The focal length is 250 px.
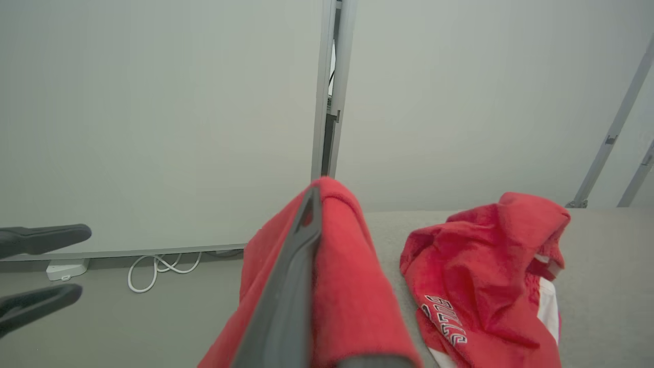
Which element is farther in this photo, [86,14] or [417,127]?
[417,127]

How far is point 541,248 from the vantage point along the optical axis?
25.3 centimetres

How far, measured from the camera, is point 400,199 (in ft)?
2.748

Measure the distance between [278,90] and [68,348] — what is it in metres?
0.766

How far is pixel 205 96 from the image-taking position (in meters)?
0.590

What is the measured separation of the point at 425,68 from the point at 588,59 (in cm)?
59.1

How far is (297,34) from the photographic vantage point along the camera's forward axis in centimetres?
57.6

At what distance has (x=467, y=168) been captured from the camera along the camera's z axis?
2.750 feet

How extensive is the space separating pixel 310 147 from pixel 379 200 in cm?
29.7

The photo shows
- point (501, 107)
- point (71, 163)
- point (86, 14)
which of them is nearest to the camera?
point (86, 14)

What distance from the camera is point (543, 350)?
0.592ft

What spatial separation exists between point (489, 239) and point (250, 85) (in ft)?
1.884

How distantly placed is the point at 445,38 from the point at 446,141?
0.289 meters

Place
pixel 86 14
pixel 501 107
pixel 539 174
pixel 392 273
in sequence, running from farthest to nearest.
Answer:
pixel 539 174, pixel 501 107, pixel 86 14, pixel 392 273

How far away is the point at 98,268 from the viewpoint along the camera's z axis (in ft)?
2.408

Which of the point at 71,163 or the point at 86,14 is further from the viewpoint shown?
the point at 71,163

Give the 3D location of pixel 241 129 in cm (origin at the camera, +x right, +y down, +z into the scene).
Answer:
(-21.4, -13.5, 63.9)

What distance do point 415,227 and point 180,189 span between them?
0.598 m

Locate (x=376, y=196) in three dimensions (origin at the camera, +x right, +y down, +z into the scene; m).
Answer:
(0.165, 0.048, 0.813)

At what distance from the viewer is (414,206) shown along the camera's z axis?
33.98 inches

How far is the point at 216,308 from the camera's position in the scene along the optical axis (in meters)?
0.660

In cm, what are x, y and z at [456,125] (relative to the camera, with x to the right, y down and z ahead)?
(40.0, -17.1, 76.0)
